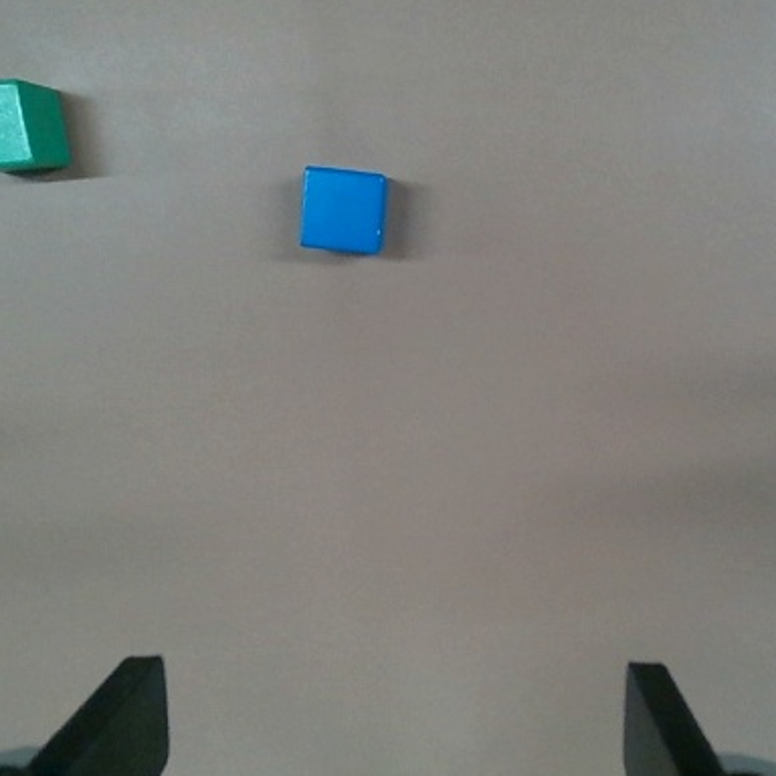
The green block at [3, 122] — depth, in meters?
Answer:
Its depth is about 0.470 meters.
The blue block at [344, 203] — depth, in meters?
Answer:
Its depth is about 0.483 meters.
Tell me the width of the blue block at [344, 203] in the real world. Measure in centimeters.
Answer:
Around 5.0 centimeters across.
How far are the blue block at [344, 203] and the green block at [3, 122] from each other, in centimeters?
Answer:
Approximately 21.2 centimeters.
